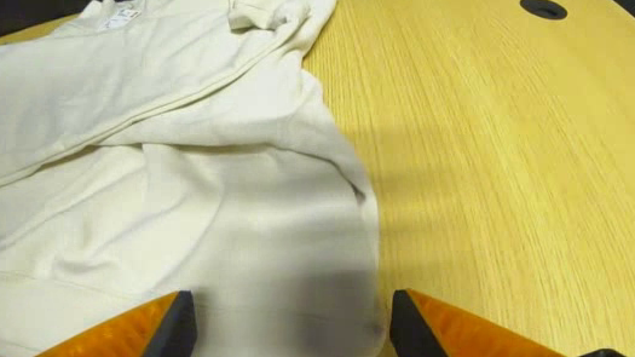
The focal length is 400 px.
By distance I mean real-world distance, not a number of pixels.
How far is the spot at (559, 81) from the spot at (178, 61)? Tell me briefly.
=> ~345 mm
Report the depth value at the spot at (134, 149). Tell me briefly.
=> Depth: 262 mm.
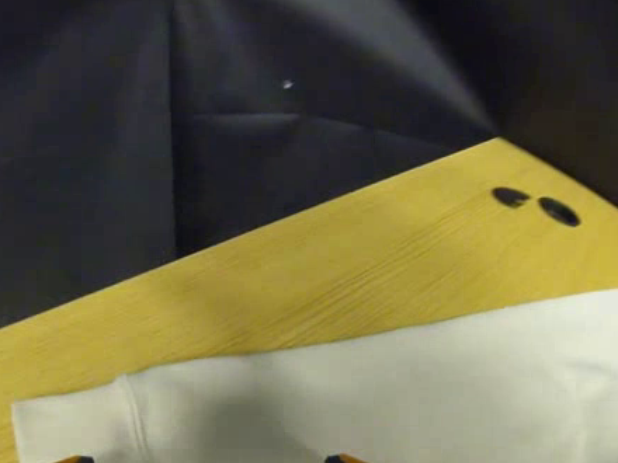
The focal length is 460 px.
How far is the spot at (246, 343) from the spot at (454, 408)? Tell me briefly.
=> ~125 mm
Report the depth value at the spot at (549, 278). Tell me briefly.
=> Depth: 357 mm.
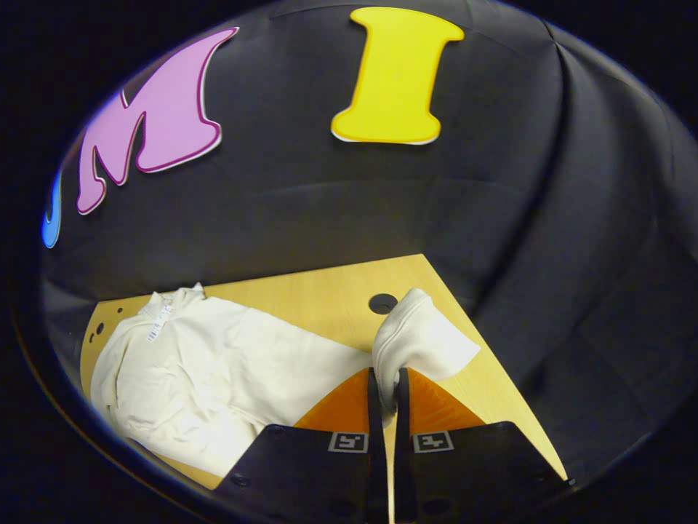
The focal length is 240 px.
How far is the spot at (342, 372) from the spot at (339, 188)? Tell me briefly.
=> ~328 mm
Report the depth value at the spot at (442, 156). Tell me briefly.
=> Depth: 345 mm.
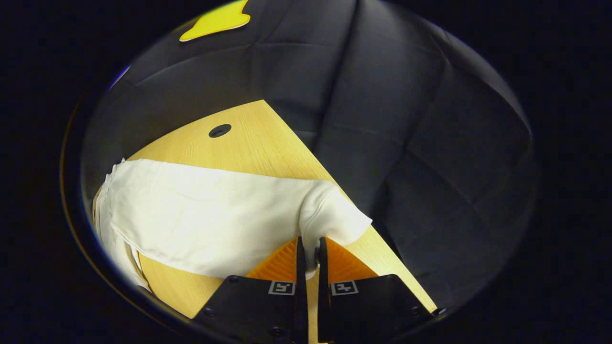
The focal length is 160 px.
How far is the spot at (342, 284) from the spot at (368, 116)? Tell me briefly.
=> ~437 mm
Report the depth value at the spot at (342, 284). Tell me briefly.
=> Depth: 64 mm.
